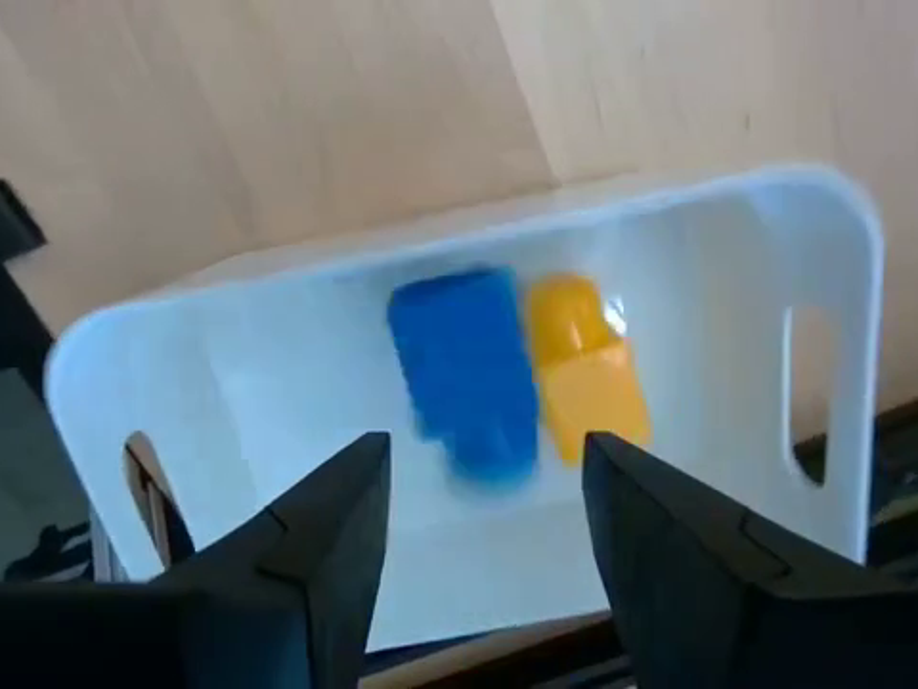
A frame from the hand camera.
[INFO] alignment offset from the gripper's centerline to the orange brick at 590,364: Right: 4 centimetres, down: 2 centimetres
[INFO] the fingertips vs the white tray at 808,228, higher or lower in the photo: Lower
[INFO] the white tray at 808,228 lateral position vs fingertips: Right: 9 centimetres
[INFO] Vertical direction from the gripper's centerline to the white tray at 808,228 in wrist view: Up
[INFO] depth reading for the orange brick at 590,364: 20 centimetres
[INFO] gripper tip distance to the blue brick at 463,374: 7 centimetres
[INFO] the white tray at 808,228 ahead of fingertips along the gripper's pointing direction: 6 centimetres
